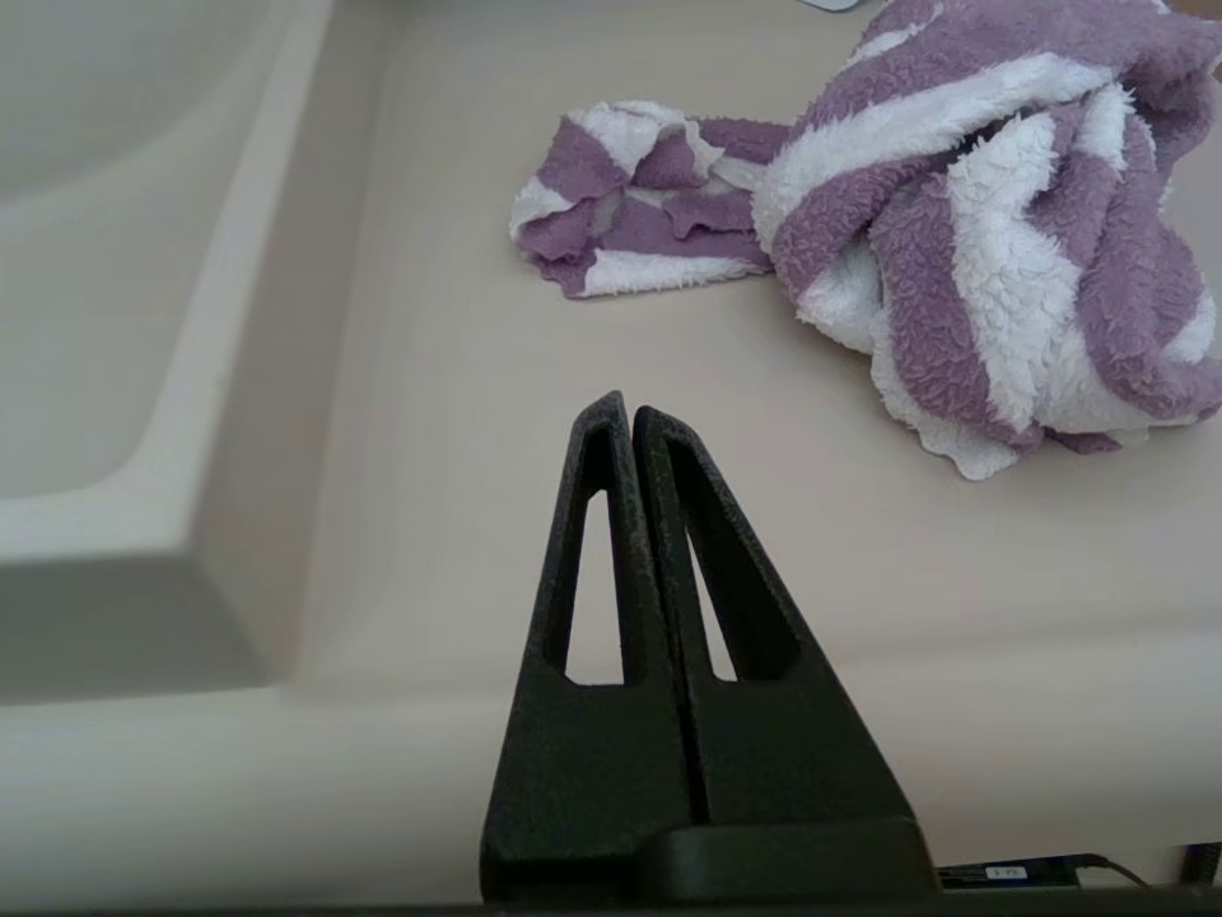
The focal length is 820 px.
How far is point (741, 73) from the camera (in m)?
0.371
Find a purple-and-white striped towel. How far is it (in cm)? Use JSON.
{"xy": [945, 205], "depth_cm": 20.3}
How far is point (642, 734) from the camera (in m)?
0.075
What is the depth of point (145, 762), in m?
0.182
